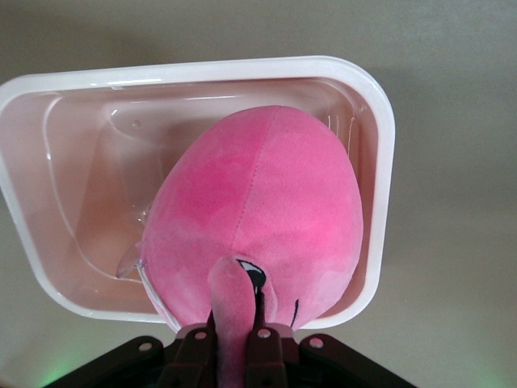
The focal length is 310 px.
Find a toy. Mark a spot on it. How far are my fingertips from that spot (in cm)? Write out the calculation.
Where the fingertips would meet: pixel (239, 309), depth ≈ 16.4 cm
Toy: pixel (266, 202), depth ≈ 18.1 cm
Forward = object depth - fingertip depth = 18.1 - 16.4 = 1.7 cm
Right of the fingertips ≈ 1.5 cm
Down from the fingertips ≈ -5.6 cm
Distance = √(forward² + right² + down²) = √(1.7² + 1.5² + (-5.6)²) = 6.0 cm
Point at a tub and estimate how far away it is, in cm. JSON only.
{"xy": [382, 162], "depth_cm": 22.8}
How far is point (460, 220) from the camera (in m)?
0.388
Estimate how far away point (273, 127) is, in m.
0.213
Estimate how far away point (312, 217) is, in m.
0.190
